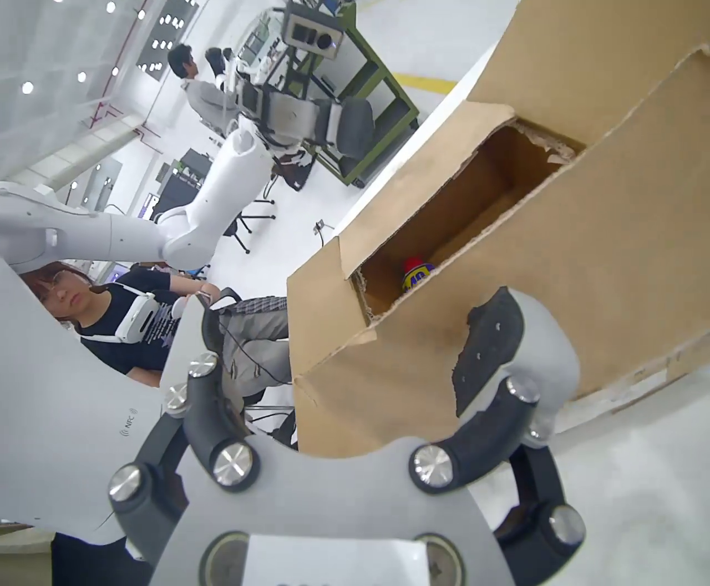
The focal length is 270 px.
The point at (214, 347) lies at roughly 0.09 meters from the camera.
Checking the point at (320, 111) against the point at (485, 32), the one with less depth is the point at (320, 111).
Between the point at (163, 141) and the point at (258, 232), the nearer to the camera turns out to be the point at (258, 232).
